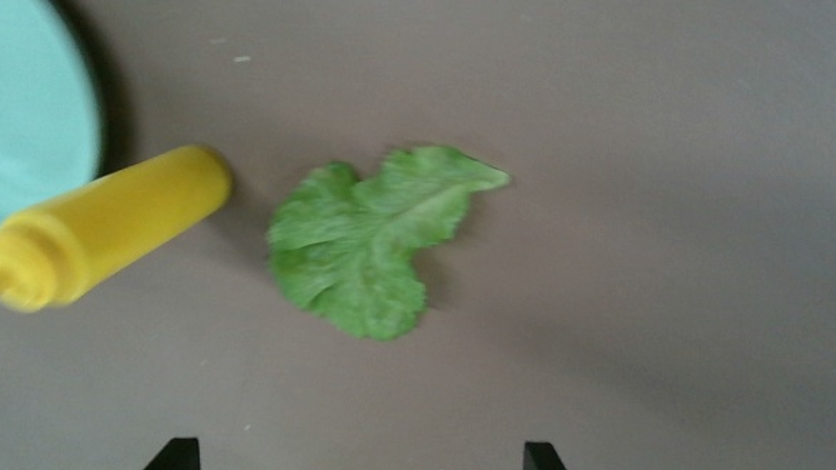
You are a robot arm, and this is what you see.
Prompt: Should a stitched panorama frame go on the right or left edge to reveal more space on the side of the gripper opposite the yellow squeeze bottle located at <54, 249>?
Response: Right

Prompt: If you tore the picture into two strips with a vertical tear separating the yellow squeeze bottle located at <54, 249> from the leaf, which strip would the leaf be on, the right or left strip?
Response: Right

